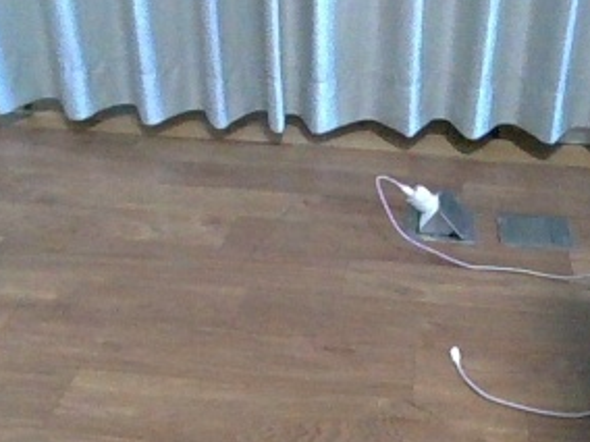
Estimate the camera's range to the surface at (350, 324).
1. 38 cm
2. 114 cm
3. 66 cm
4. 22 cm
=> 2
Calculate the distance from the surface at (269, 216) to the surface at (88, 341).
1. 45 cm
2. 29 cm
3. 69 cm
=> 1
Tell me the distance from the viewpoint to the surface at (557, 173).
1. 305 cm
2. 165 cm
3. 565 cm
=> 2
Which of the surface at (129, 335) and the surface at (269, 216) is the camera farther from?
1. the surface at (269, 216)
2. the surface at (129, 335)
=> 1
